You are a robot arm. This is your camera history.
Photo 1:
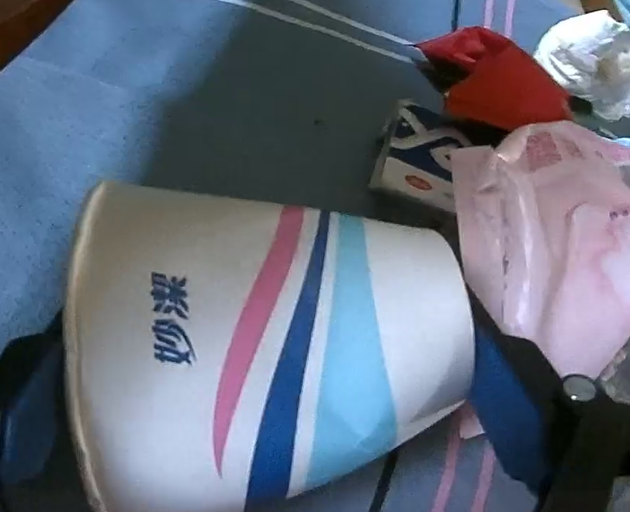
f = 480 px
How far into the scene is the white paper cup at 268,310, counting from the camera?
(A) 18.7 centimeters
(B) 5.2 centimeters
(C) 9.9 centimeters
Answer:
C
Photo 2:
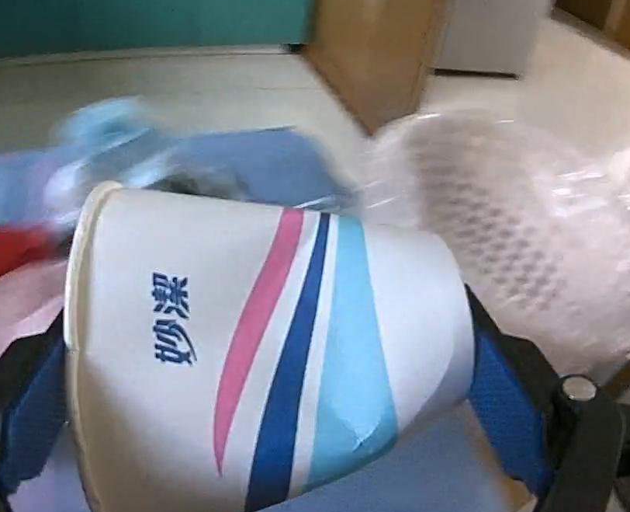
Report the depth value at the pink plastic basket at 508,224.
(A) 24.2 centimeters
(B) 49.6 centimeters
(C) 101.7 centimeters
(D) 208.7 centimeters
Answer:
B
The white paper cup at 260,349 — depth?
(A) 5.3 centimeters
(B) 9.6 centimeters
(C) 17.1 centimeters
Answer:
B
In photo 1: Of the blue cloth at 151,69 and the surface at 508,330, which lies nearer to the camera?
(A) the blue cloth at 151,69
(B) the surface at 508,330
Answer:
B
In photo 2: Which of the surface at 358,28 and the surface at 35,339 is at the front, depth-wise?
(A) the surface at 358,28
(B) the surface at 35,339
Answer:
B
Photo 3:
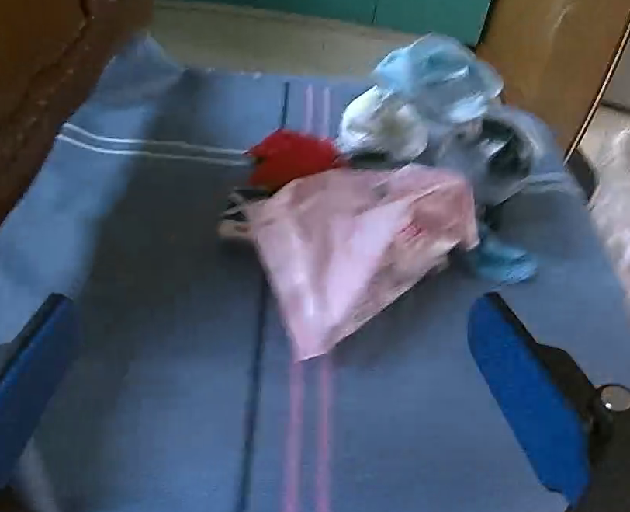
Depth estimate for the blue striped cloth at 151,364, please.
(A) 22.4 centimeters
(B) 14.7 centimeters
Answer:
A
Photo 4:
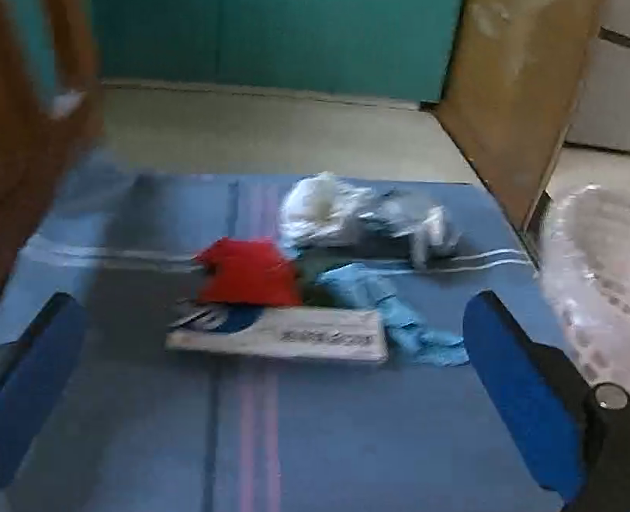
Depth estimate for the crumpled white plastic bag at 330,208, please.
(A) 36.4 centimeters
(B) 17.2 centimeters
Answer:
A
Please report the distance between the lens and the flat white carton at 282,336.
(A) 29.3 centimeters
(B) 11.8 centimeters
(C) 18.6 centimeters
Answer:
A
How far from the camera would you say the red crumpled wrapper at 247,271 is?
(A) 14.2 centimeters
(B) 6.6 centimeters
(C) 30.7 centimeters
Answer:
C
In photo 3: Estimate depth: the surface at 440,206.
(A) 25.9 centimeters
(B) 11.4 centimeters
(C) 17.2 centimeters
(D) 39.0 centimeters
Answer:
A
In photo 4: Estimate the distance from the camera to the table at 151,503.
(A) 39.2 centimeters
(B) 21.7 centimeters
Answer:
B
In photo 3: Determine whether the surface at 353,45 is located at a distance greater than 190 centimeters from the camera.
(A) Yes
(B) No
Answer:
B
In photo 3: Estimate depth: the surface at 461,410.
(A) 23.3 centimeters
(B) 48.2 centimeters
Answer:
A
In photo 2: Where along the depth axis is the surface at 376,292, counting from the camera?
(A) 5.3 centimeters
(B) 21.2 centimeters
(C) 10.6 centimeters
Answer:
C
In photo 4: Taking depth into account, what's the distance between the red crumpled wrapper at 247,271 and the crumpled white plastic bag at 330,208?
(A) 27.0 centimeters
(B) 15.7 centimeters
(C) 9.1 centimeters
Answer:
C
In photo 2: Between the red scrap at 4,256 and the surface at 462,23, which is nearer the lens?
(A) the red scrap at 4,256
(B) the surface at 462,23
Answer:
A
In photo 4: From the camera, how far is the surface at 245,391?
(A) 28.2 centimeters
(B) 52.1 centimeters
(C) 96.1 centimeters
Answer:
A
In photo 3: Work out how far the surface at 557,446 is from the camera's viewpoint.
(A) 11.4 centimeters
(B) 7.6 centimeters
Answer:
B
